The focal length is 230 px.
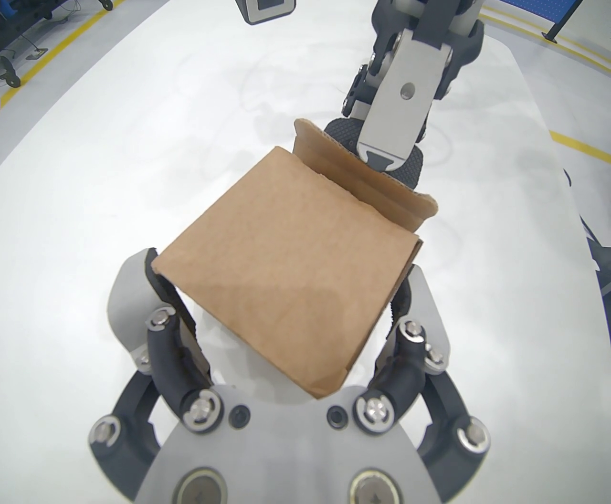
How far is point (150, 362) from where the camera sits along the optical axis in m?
0.071

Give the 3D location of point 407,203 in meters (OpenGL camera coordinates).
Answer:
(0.050, 0.023, -0.098)

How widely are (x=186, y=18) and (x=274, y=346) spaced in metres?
0.457

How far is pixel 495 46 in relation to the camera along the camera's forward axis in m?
0.386

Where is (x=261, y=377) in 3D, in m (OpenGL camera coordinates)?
(-0.019, -0.077, -0.144)

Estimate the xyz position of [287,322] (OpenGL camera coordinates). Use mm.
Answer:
(-2, -24, -84)

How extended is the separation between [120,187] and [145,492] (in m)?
0.213

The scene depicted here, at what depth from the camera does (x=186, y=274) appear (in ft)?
0.277

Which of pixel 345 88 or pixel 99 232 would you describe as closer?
pixel 99 232

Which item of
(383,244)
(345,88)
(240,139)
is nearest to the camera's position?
(383,244)

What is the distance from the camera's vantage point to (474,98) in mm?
295

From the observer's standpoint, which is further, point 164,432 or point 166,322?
point 164,432

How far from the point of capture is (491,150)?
0.255 m

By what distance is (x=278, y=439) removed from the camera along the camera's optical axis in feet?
0.173

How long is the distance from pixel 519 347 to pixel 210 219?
24.1cm

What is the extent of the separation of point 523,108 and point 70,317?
1.893ft

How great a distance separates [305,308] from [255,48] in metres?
0.351

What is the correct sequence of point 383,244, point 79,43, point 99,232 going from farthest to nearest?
1. point 79,43
2. point 99,232
3. point 383,244

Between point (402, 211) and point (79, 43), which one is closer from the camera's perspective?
point (402, 211)

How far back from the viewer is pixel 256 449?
0.051 metres

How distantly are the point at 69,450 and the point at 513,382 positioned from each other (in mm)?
296

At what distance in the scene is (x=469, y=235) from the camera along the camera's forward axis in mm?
204

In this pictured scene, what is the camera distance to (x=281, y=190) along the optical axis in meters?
0.104
